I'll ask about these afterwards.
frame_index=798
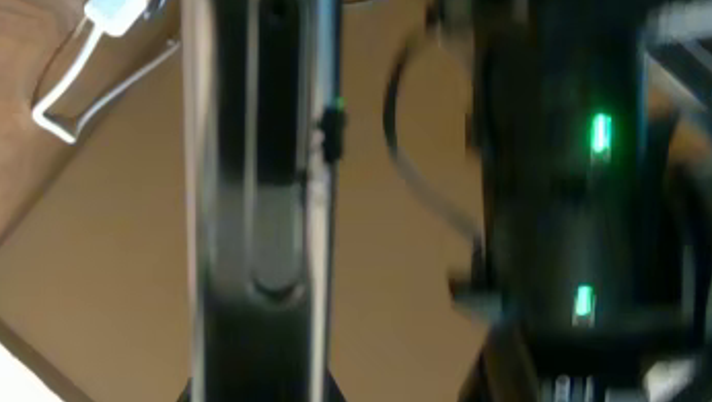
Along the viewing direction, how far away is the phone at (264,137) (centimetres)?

Depth: 5.5 cm.

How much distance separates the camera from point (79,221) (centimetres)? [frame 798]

Point (79,221) sits about 86.8 cm away.

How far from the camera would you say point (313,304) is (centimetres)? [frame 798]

Maybe 6.1 cm.

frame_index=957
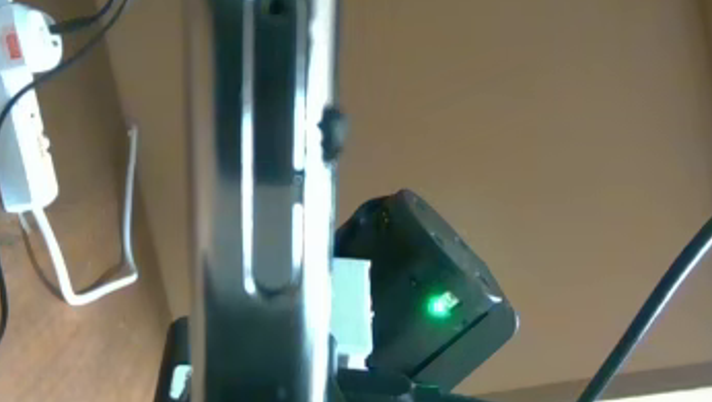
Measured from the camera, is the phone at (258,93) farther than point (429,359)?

No.

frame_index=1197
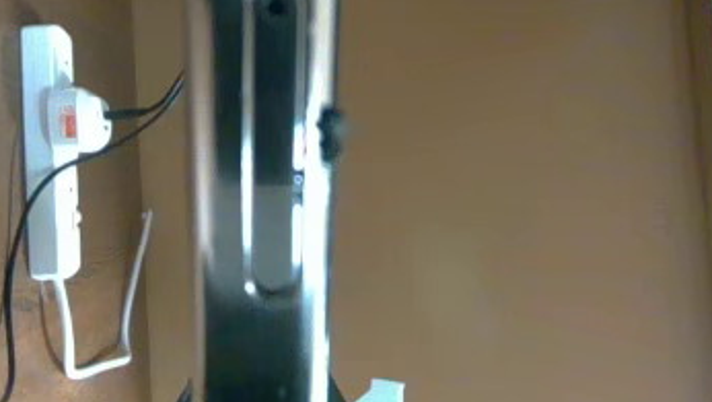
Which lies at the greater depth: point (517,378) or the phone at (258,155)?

Point (517,378), I'd say.

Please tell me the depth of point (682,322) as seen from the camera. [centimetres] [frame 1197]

Somewhere near 93.0 cm.

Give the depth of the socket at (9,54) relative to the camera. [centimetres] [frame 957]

Its depth is about 44.8 cm.

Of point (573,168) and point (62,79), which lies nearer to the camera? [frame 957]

It's point (62,79).

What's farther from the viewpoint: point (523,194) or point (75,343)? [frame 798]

Point (75,343), I'd say.

